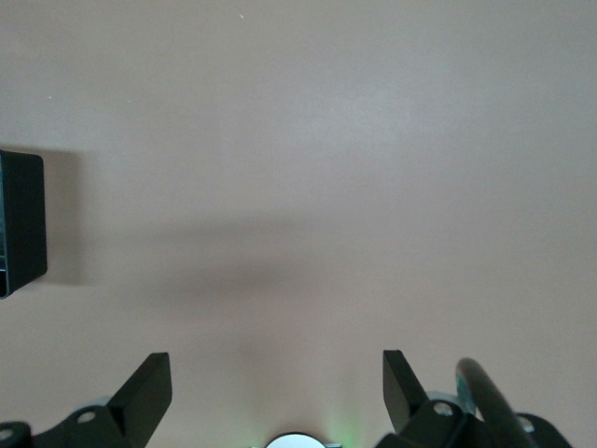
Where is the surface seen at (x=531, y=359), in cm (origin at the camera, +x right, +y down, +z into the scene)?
(44.1, 25.7, 68.4)

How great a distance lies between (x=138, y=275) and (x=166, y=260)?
0.207 feet

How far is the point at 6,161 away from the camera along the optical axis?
1.774 ft

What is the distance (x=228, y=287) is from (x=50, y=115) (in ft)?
1.426

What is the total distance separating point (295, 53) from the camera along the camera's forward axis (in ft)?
1.958

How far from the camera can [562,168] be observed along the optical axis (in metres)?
0.618

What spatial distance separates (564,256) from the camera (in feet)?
2.119

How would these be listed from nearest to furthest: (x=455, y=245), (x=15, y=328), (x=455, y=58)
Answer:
(x=455, y=58)
(x=455, y=245)
(x=15, y=328)

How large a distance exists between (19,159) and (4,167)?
4.0 cm

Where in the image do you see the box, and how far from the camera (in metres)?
(19,219), 0.577 metres

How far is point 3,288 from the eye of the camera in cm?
57.8

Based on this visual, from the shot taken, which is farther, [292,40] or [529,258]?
[529,258]

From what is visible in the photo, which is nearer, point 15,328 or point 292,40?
point 292,40

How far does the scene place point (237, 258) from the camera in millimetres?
664

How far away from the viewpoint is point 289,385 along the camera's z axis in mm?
709

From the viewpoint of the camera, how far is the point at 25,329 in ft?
2.295

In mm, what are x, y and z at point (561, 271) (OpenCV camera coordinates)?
(474, 83, 651)

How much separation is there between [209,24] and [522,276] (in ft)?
2.309
